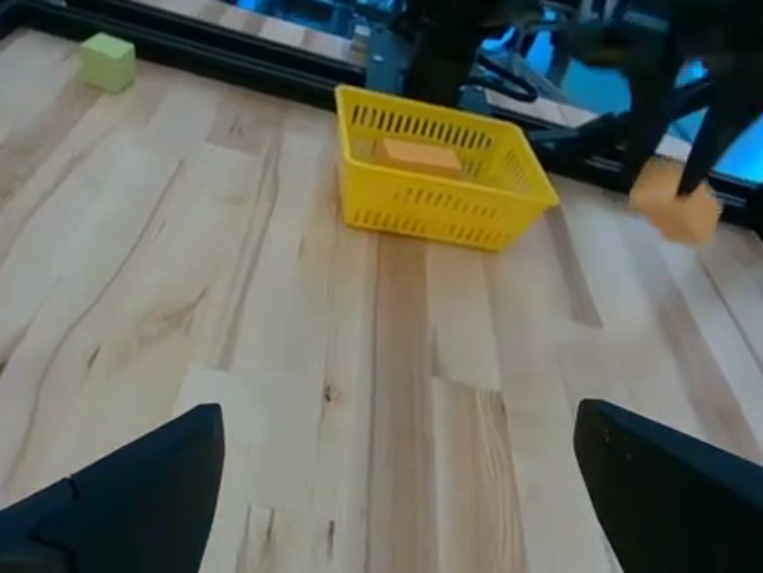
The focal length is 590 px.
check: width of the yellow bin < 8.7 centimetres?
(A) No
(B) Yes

A

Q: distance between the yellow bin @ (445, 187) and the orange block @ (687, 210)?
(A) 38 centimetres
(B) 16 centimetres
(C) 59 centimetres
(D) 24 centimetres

B

